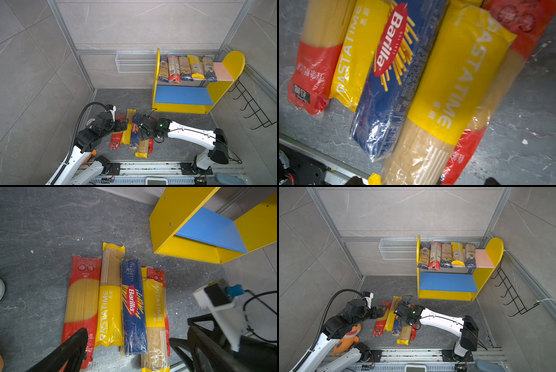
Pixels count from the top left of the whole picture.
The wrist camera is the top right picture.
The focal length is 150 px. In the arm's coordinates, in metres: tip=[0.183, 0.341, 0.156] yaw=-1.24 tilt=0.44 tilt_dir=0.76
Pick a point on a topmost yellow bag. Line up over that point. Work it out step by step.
Topmost yellow bag: pixel (459, 71)
Going straight down, the gripper lands at: (435, 138)
Gap right in the picture: about 0.027 m
Gap up in the picture: about 0.076 m
Picture right, in the arm's axes = (cos(yaw), sin(yaw)) = (cos(-1.24), sin(-1.24)) = (0.325, -0.946)
Picture up, in the arm's axes = (-sin(yaw), cos(yaw)) = (0.946, 0.325)
Move = gap right * picture right + gap up * picture up = 0.027 * (0.325, -0.946) + 0.076 * (0.946, 0.325) = (0.081, -0.001) m
Goal = tip + move = (0.183, 0.341) + (0.081, -0.001) = (0.264, 0.340) m
Length of the move = sqrt(0.081^2 + (-0.001)^2) = 0.081 m
Lined up to begin with (within 0.02 m)? 0.081 >= 0.02, so no
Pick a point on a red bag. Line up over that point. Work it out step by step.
Red bag: pixel (524, 14)
Going straight down, the gripper lands at: (435, 138)
Gap right in the picture: about 0.103 m
Gap up in the picture: about 0.140 m
Picture right, in the arm's axes = (cos(yaw), sin(yaw)) = (cos(-1.24), sin(-1.24)) = (0.325, -0.946)
Picture up, in the arm's axes = (-sin(yaw), cos(yaw)) = (0.946, 0.325)
Move = gap right * picture right + gap up * picture up = 0.103 * (0.325, -0.946) + 0.140 * (0.946, 0.325) = (0.166, -0.052) m
Goal = tip + move = (0.183, 0.341) + (0.166, -0.052) = (0.349, 0.289) m
Length of the move = sqrt(0.166^2 + (-0.052)^2) = 0.174 m
Lined up to begin with (within 0.02 m)? 0.174 >= 0.02, so no
